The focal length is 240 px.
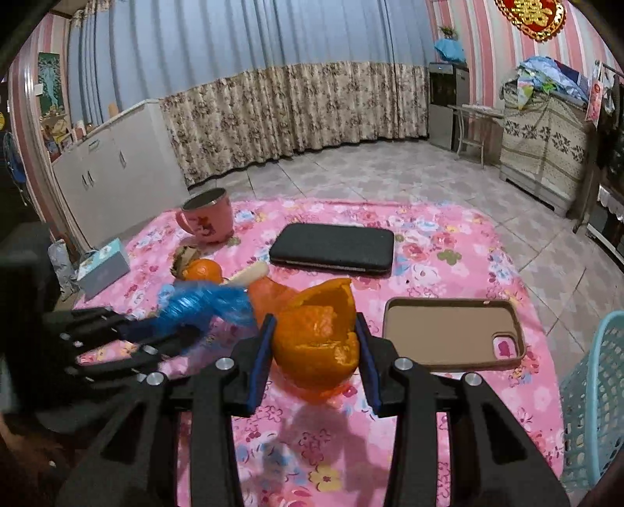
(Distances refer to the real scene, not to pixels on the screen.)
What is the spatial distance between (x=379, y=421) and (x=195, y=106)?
236.5 centimetres

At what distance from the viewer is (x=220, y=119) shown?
1.813 metres

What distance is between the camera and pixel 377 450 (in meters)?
0.124

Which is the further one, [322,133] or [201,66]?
[322,133]

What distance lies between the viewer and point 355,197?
144.3 centimetres

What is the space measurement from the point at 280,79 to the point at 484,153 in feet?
6.922

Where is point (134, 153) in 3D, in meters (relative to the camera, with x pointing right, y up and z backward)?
(-1.225, 0.702, -1.201)

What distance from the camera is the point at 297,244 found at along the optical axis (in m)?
0.307

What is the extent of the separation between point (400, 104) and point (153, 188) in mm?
2558

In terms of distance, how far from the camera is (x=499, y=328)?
0.177 m

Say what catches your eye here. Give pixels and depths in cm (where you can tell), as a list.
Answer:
- light blue basket [592,409]
- tissue box [103,267]
- hollow orange peel [316,339]: 9.0 cm
- brown phone case [448,332]: 19.0 cm

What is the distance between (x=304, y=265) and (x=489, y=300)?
21.8 centimetres

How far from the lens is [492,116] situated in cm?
140.0

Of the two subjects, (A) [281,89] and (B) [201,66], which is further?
(A) [281,89]

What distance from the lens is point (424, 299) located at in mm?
218

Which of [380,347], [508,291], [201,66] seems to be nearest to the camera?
[380,347]

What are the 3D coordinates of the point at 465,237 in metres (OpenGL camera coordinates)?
(0.216, 0.026, -0.290)

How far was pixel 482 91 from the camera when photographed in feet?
5.201
